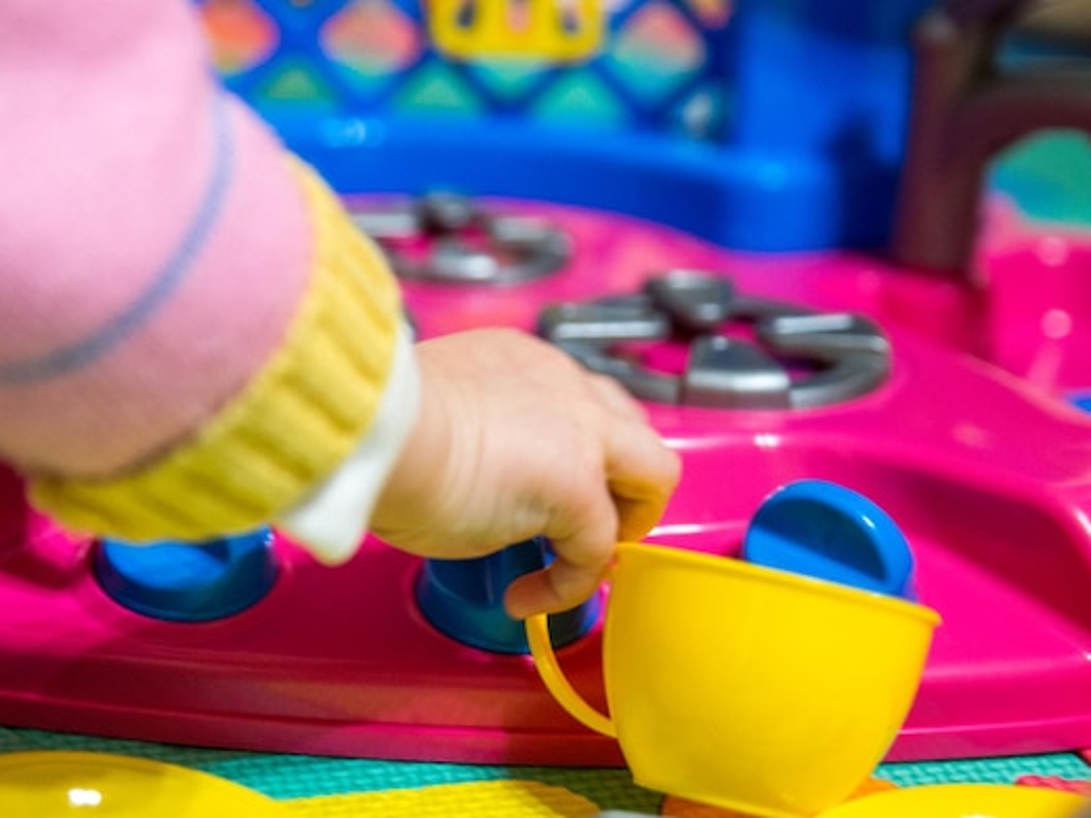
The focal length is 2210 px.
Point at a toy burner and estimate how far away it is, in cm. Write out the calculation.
Position in the image: (716, 351)
Opposite edges: (540, 321), (888, 363)
Size in pixels = √((888 − 540)² + (363 − 321)²) = 351 px
Real size ≈ 9.7 cm
Depth = focal length × real size ÷ size in pixels = 2210 × 9.7 ÷ 351 = 61.1 cm
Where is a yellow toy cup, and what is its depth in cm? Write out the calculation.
Position in the image: (745, 678)
Opposite edges: (531, 649), (909, 703)
Size in pixels = √((909 − 531)² + (703 − 649)²) = 382 px
Real size ≈ 7.7 cm
Depth = focal length × real size ÷ size in pixels = 2210 × 7.7 ÷ 382 = 44.5 cm
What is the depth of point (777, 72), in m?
0.765
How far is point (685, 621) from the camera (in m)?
0.443
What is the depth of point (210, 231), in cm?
37.7
